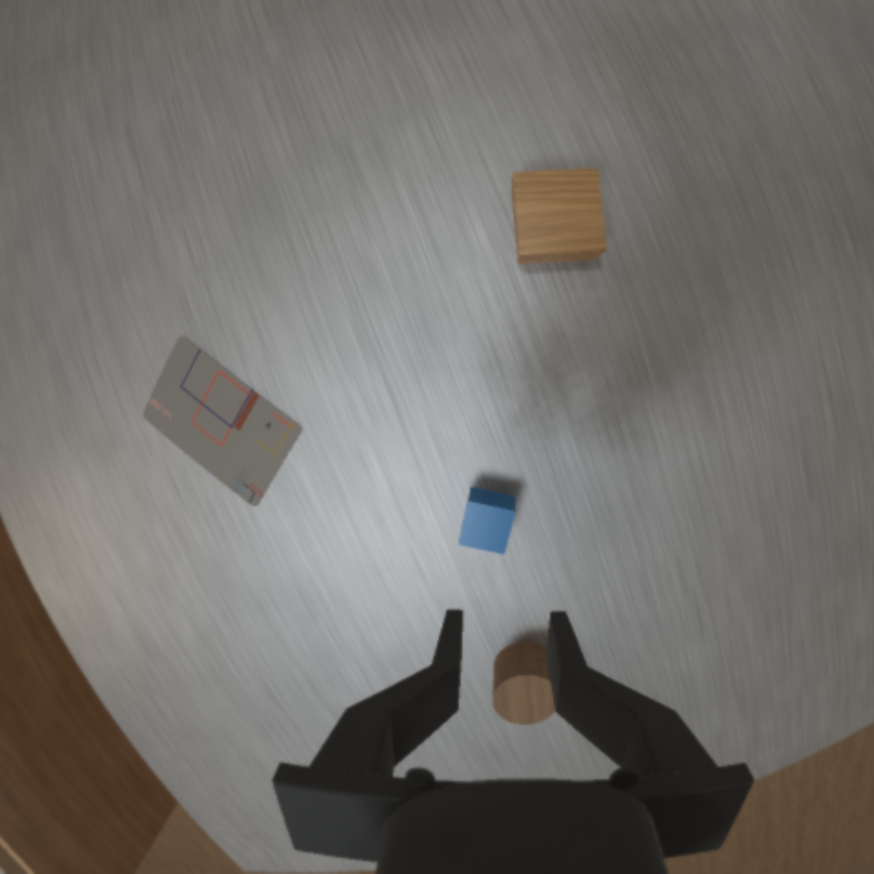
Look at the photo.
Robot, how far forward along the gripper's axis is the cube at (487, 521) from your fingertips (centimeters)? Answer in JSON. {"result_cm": 9.3}
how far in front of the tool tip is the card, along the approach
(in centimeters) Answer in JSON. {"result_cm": 11.8}
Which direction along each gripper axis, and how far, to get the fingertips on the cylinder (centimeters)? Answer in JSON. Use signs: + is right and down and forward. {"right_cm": 1.3, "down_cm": 8.6, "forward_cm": 8.3}
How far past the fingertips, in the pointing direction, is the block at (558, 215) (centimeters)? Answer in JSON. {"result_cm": 8.0}
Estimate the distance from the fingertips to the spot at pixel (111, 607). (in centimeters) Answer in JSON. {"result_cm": 29.5}
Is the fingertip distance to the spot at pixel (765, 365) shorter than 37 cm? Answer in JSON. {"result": true}
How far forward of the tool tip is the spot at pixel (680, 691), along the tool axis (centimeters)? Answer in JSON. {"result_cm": 11.1}
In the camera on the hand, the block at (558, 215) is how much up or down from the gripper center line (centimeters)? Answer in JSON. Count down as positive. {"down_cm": -13.1}
